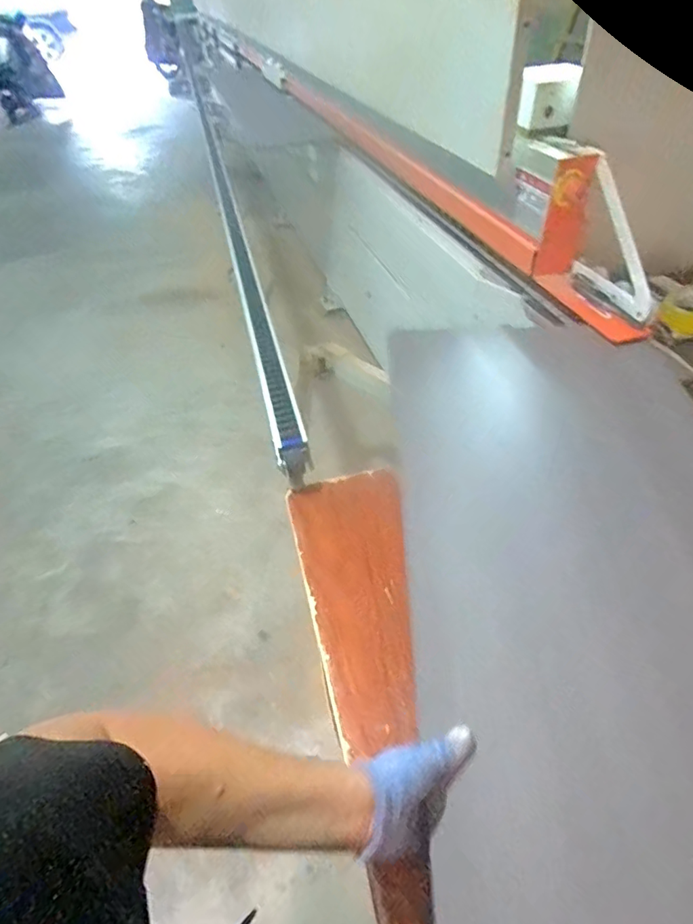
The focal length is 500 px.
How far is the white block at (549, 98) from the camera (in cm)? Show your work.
Opposite edges: (549, 63), (549, 130)
Actual span ≈ 12.1 cm
Apparent span = 130 - 63 = 67 px
Distance from the camera = focal length * actual span / apparent span = 500 * 12.1 / 67 = 90.3 cm
